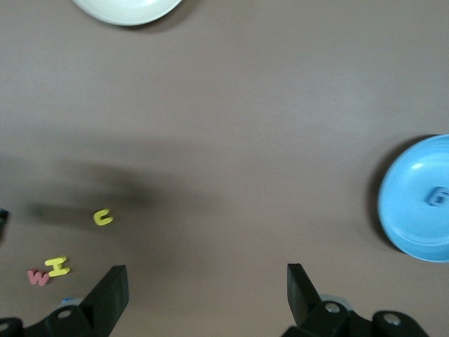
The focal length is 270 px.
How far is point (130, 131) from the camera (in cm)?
42.1
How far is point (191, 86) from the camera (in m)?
0.409
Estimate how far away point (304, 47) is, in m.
0.398
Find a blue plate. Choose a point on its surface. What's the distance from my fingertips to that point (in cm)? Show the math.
Where the fingertips would meet: pixel (208, 268), depth: about 16.4 cm
Blue plate: pixel (414, 193), depth: about 42.0 cm
Ahead = object depth - fingertip depth = 42.0 - 16.4 = 25.6 cm
Right of the fingertips: about 30.5 cm
Down from the fingertips: about -2.3 cm
Distance = sqrt(ahead^2 + right^2 + down^2) = sqrt(25.6^2 + 30.5^2 + (-2.3)^2) = 39.9 cm
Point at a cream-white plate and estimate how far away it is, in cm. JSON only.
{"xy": [116, 12], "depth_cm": 38.7}
